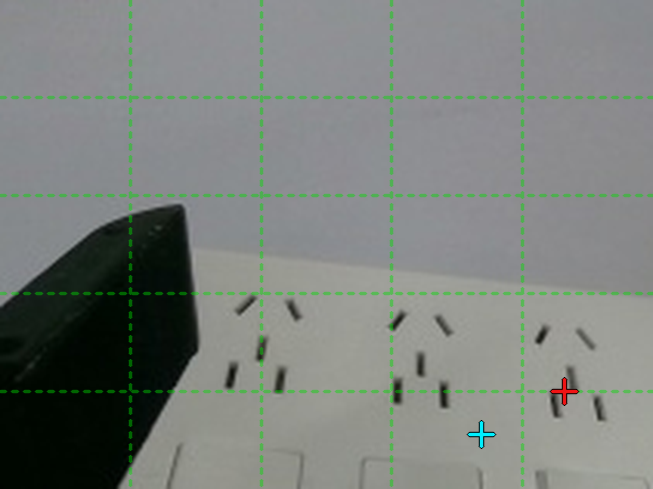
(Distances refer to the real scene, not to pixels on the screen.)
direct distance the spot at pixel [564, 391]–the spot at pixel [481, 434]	2.9 centimetres
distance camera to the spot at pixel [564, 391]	18.5 centimetres
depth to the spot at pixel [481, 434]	17.5 centimetres
